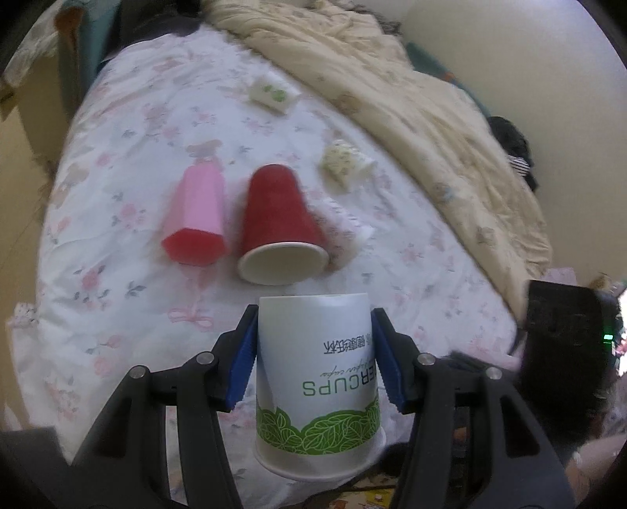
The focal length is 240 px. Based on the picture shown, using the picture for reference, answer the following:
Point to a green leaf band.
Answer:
(320, 436)

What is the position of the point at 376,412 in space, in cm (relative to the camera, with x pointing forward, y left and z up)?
(9.0, -2.8, -7.3)

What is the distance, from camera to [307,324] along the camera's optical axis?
0.09 meters

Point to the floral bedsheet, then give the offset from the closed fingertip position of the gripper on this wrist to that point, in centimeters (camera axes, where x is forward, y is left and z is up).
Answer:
[118,243], offset (5.7, 20.2, 4.3)

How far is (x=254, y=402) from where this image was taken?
0.19 metres

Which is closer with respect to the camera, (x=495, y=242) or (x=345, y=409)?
(x=345, y=409)

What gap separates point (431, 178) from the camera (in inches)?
17.77

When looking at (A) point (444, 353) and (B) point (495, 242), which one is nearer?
(A) point (444, 353)

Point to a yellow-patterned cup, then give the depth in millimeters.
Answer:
(345,163), 353 millimeters

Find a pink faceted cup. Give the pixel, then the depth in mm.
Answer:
(198,215), 193 mm

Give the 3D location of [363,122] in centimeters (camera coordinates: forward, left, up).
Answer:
(46.7, -10.5, 28.2)

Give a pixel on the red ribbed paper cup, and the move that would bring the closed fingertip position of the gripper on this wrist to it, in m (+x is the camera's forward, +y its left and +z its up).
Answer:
[280, 225], offset (0.080, 0.030, 0.058)

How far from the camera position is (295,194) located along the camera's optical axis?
0.25 meters

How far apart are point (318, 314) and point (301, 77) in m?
0.58

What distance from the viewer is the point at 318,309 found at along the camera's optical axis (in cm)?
8.9

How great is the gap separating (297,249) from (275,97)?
320 mm

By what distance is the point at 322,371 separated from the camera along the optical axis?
82 mm

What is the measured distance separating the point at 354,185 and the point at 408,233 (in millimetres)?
128

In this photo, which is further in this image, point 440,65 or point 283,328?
point 440,65

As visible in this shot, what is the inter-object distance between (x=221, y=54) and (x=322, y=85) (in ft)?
0.85

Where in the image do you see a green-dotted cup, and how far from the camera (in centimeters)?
[272,94], 36.1 centimeters

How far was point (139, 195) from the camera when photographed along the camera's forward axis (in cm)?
21.8

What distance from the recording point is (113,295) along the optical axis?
16.8 cm
